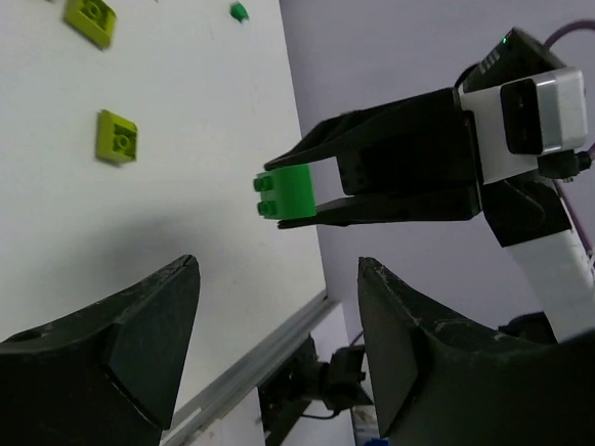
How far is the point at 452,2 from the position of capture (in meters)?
0.76

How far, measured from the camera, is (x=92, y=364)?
71 mm

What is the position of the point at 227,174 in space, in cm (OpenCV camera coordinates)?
(-10.2, -7.1, 58.8)

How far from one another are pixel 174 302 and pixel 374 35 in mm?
835

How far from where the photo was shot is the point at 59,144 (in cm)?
35.3

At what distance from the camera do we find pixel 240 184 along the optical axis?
61.4 centimetres

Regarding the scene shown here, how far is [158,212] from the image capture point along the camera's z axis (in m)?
0.45

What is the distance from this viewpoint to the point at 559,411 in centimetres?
4.2

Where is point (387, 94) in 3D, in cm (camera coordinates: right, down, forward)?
(18.5, -26.4, 82.6)

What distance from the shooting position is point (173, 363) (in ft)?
0.39

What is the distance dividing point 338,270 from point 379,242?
0.12 m

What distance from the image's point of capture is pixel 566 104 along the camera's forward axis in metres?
0.20

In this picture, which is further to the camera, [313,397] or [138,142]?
[313,397]

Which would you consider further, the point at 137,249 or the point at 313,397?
the point at 313,397

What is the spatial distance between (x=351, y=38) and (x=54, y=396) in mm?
894

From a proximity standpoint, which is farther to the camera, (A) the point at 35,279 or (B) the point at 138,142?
(B) the point at 138,142

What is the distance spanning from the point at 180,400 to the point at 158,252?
0.564 feet
